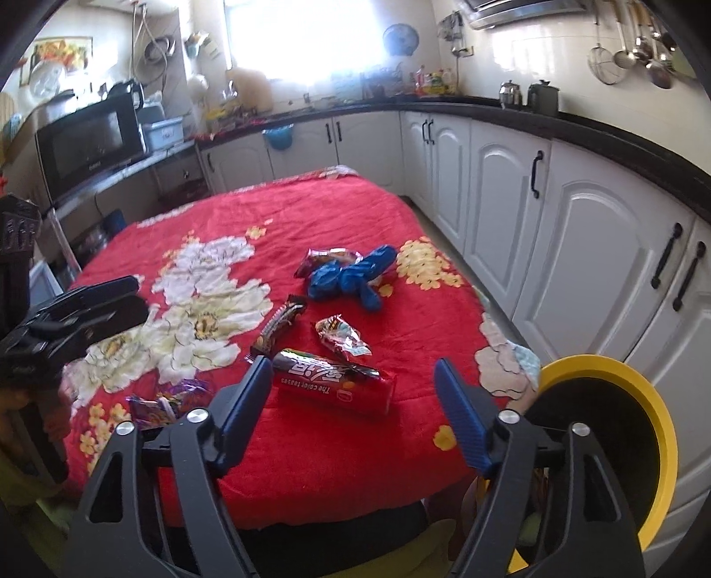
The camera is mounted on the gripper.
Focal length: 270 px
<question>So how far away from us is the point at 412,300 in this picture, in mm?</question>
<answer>About 258 millimeters.</answer>
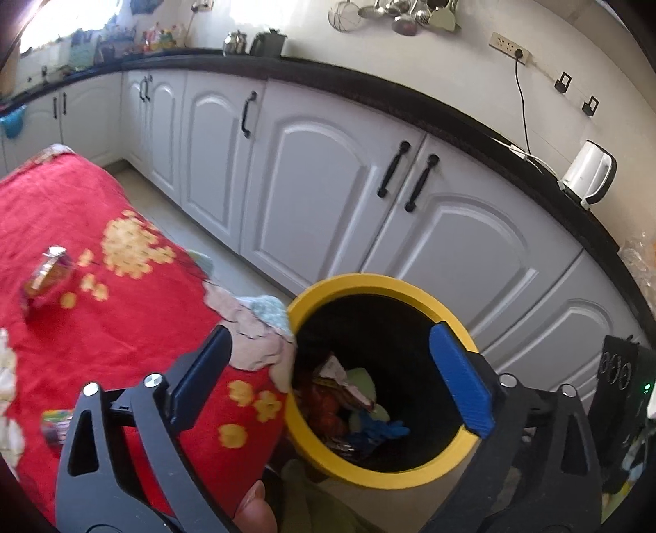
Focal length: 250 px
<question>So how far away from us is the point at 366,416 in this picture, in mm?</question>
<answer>About 358 millimeters.</answer>
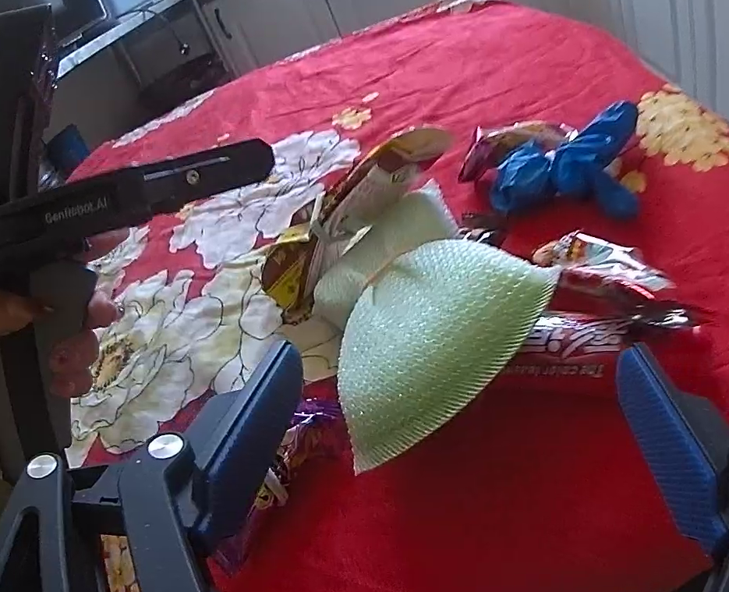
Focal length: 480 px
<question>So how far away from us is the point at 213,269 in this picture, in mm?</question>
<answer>About 329 millimeters.</answer>
